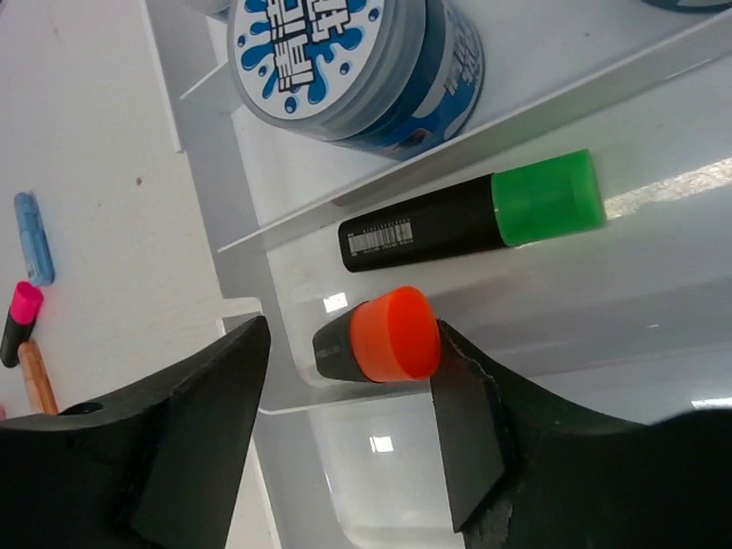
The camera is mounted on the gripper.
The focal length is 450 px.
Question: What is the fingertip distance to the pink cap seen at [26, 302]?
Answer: Close to 15.3 inches.

